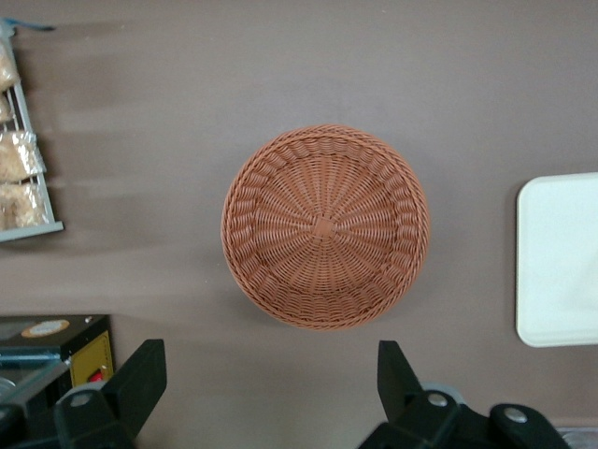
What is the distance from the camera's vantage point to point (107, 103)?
552 mm

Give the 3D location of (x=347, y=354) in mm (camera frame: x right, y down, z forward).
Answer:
(75, 207, 596)

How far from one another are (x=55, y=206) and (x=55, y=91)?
178 mm

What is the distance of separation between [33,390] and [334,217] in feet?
1.468

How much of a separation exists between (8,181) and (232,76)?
36.4cm

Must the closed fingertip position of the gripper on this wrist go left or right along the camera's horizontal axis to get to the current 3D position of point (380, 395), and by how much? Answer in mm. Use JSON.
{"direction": "right", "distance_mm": 43}

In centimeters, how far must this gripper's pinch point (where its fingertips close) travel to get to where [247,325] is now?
45.2

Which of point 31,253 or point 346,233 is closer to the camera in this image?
point 346,233

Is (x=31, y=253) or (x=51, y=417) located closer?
(x=51, y=417)

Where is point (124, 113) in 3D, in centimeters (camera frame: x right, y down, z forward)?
(-27.1, -17.8, 55.3)

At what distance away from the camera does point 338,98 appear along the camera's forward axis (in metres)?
0.535

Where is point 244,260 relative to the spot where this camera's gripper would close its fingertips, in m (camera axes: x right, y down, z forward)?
(-0.073, -0.006, 0.376)

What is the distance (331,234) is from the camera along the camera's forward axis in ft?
1.816

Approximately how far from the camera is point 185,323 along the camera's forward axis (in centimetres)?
60.0

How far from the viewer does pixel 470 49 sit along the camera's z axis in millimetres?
517

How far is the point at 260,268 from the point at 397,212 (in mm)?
223

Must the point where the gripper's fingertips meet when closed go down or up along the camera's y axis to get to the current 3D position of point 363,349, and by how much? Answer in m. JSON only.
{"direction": "down", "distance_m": 0.144}

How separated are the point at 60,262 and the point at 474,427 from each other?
666 millimetres

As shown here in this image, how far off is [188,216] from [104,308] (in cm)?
21.7

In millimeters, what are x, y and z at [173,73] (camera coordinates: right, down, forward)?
(-192, -234, 541)

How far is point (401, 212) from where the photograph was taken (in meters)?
0.529

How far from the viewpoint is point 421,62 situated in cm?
52.2

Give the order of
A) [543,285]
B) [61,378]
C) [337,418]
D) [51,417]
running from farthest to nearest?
[337,418] > [543,285] > [61,378] > [51,417]

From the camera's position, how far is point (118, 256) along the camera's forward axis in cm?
58.8

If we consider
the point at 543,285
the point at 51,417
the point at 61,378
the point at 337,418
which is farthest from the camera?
the point at 337,418

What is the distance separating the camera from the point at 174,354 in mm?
610

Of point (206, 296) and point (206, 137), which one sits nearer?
point (206, 137)
